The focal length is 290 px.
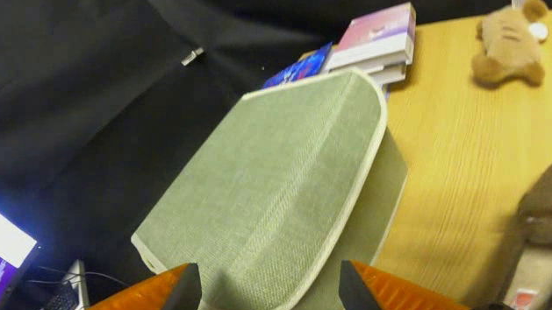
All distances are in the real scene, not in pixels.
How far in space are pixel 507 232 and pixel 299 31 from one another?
91.3 centimetres

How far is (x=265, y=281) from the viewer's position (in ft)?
0.570

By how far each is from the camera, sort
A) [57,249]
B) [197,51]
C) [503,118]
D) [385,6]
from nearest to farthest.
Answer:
[503,118], [385,6], [57,249], [197,51]

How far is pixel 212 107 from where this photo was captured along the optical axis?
110.4cm

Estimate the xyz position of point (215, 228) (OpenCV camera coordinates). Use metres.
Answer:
(-0.050, 0.070, 0.227)

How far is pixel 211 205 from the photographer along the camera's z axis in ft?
0.847

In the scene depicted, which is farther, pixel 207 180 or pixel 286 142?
pixel 207 180

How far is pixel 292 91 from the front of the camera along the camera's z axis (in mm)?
324

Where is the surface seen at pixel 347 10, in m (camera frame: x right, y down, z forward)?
(0.216, -0.490, 0.737)

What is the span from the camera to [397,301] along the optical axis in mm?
95

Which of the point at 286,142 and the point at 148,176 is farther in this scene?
the point at 148,176

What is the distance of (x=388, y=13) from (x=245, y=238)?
0.661 metres

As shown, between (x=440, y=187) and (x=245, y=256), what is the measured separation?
259mm

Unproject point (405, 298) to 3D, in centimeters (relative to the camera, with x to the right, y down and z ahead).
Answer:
(5.4, 6.8, 9.7)

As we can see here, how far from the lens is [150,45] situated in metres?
0.954

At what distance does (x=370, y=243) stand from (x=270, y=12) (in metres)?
0.900

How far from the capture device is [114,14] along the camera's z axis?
0.857 metres

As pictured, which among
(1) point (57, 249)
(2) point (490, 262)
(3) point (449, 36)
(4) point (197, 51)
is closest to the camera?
(2) point (490, 262)

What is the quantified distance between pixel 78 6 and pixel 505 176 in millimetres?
1334

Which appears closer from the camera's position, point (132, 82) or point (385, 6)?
point (385, 6)

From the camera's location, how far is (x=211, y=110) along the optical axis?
110.1 cm

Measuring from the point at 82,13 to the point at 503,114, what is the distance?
1281mm

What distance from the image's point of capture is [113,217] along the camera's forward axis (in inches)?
35.06
